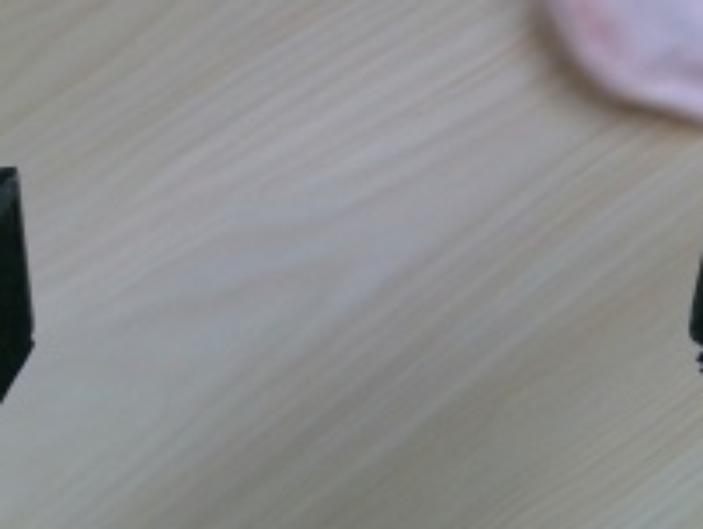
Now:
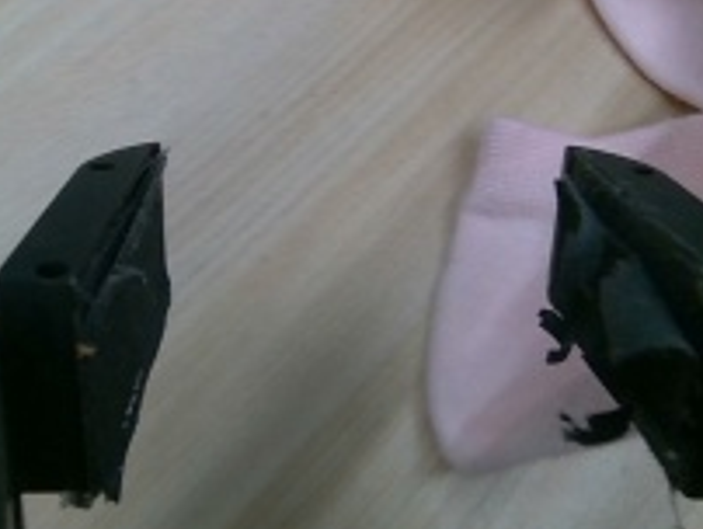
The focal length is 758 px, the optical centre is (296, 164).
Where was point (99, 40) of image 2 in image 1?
[608, 293]
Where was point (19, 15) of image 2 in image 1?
[552, 267]
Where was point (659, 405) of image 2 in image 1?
on the gripper
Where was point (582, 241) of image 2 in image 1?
on the gripper
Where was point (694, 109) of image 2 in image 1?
out of view
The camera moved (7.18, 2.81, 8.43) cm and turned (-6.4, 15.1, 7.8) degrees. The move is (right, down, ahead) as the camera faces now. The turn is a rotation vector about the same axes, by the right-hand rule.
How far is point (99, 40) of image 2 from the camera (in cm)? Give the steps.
Same point in image 1: (608, 293)
Lens distortion: small
Without the rotation = (608, 293) rotated by (6.4, -15.1, -7.8) degrees = (399, 174)
Parallax in x = 399 - 99 = 300 px
Pixels from centre = 399 - 296 = 103 px
Depth = (focal length × move right - pixels from centre × move ahead) / parallax = (758 × 7.18 - 103 × 8.43) / 300 = (5442.44 - 868.29) / 300 = 4574.15 / 300 = 15.2 cm
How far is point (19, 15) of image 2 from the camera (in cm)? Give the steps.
Same point in image 1: (552, 267)
Lens distortion: small
Without the rotation = (552, 267) rotated by (6.4, -15.1, -7.8) degrees = (348, 158)
Parallax in x = 348 - 19 = 329 px
Pixels from centre = 348 - 296 = 52 px
Depth = (focal length × move right - pixels from centre × move ahead) / parallax = (758 × 7.18 - 52 × 8.43) / 329 = (5442.44 - 438.36) / 329 = 5004.08 / 329 = 15.2 cm
